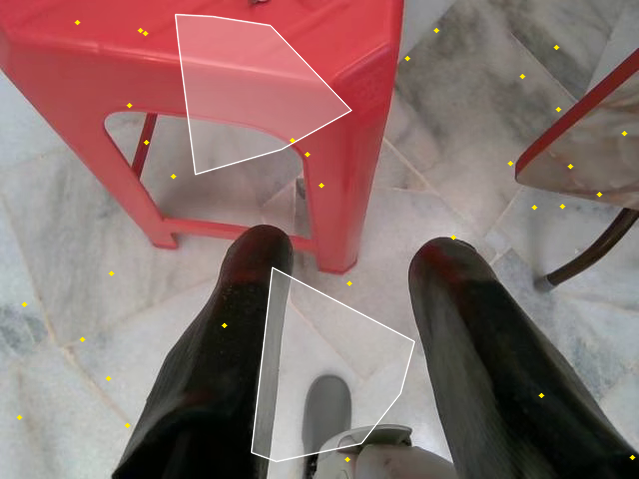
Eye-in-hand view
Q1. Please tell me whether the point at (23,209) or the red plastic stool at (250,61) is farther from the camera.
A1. The point at (23,209)

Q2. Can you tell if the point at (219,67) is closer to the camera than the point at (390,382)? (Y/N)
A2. Y

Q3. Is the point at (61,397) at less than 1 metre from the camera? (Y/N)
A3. Y

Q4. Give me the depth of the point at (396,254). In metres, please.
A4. About 0.685 metres

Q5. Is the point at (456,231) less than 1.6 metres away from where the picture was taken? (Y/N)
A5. Y

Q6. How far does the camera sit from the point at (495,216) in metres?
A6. About 0.712 metres

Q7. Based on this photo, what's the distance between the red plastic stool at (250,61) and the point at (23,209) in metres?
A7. About 0.636 metres

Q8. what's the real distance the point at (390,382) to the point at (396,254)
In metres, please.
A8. About 0.205 metres

